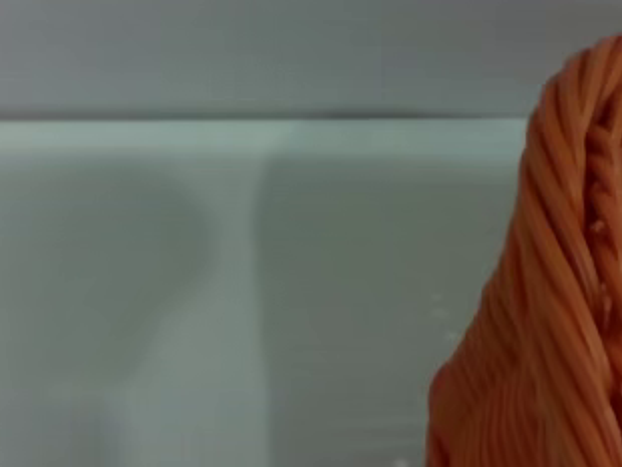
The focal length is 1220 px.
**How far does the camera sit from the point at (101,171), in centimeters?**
Roughly 31.7 cm.

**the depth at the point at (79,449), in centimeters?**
Estimated at 28.3 cm.

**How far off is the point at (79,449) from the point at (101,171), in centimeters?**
Straight line: 7.5 cm.

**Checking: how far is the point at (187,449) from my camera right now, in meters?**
Its depth is about 0.289 m.

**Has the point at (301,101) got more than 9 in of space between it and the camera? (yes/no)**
yes

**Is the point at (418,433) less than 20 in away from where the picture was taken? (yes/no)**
yes

